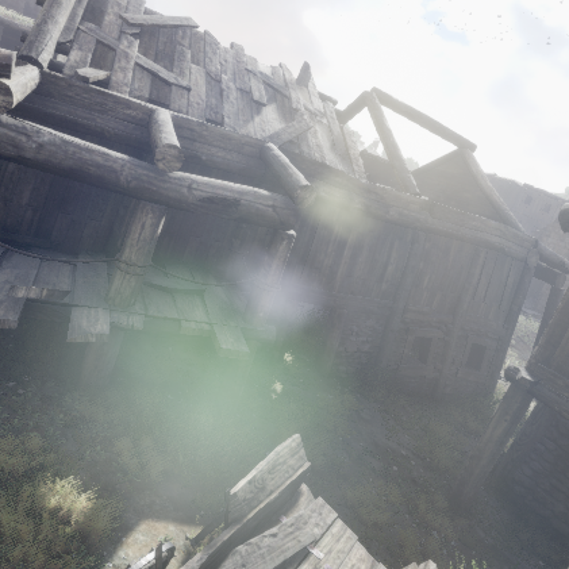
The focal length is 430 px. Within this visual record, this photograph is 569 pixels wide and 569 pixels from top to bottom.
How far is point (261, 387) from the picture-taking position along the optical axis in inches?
383

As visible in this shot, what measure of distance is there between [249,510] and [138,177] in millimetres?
4526

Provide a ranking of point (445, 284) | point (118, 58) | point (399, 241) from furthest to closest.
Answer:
point (445, 284) > point (399, 241) > point (118, 58)

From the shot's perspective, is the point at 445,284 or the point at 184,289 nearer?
the point at 184,289

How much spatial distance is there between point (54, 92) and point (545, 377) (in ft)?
32.9

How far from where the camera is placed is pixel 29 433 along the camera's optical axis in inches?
219

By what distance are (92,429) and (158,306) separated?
80.1 inches

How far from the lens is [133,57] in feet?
29.9

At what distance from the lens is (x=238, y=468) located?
6530 millimetres

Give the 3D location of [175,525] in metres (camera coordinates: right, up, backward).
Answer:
(-1.24, -2.73, -5.37)

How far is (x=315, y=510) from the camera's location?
5.40 m

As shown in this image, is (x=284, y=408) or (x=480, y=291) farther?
(x=480, y=291)

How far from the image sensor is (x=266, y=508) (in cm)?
483

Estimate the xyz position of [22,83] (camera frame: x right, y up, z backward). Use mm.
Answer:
(-3681, 2863, -6077)

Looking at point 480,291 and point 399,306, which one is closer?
point 399,306

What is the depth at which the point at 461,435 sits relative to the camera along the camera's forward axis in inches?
448

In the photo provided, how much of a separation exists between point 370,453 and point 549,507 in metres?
4.05

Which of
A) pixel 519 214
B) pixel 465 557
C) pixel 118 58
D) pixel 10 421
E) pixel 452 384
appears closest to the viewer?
pixel 10 421

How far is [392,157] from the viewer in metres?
12.5

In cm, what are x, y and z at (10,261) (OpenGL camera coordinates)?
(-437, 41, -721)

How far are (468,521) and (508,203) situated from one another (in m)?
44.0

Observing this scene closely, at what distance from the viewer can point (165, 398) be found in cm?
718

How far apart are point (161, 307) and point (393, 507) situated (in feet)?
17.4
